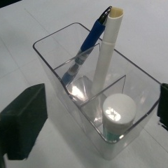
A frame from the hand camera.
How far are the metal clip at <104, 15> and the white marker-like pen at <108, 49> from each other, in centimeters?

Around 3.0 centimeters.

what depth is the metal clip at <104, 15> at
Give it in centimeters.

Around 13.6 centimeters.

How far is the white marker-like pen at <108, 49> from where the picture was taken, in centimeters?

Around 14.7 centimeters.

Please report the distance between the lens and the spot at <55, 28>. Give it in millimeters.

Around 348 millimeters.

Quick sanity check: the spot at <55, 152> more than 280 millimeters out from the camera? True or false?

False.

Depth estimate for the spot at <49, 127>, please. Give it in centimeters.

Around 21.6 centimeters.

